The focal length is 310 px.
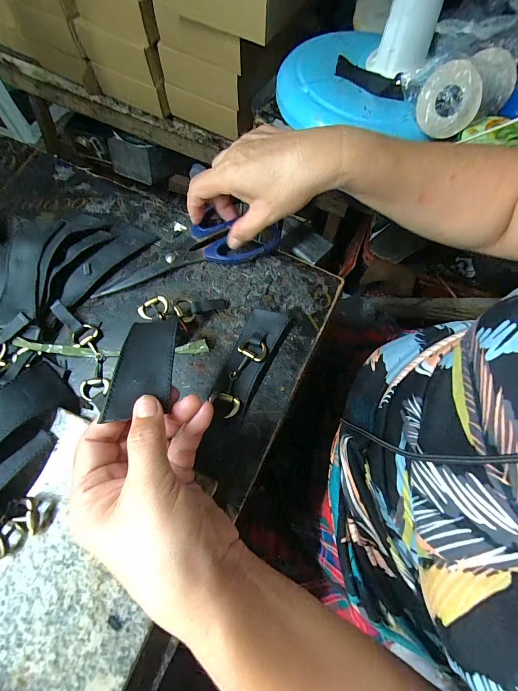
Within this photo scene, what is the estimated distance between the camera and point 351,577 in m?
0.281

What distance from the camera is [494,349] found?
0.673 feet

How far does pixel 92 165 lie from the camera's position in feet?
3.803

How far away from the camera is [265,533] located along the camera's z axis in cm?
41.9

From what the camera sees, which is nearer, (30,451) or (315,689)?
(315,689)

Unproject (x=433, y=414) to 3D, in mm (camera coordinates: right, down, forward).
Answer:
(135, 53, 239)

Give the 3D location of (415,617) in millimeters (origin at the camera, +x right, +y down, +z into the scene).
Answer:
(134, 233, 264)

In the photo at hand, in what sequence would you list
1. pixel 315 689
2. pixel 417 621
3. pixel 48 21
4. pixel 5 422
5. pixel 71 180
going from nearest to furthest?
pixel 315 689, pixel 5 422, pixel 417 621, pixel 71 180, pixel 48 21

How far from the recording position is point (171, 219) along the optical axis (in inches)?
13.15

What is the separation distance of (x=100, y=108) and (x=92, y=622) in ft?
3.914

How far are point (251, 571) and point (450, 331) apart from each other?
0.969 feet

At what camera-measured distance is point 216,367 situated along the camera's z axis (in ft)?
0.898

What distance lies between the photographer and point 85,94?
88.9 centimetres

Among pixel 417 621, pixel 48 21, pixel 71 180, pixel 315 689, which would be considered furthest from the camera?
pixel 48 21

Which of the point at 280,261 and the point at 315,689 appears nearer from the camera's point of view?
the point at 315,689

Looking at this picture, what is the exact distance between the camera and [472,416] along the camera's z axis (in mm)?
208

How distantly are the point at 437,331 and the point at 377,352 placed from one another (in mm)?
65

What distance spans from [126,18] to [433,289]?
961mm

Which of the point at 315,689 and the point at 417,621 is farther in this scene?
the point at 417,621

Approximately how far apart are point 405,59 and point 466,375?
571mm

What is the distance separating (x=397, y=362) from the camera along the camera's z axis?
322mm

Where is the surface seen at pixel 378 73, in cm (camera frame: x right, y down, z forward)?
(20.3, -46.1, 52.3)

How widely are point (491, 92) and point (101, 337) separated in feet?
2.044
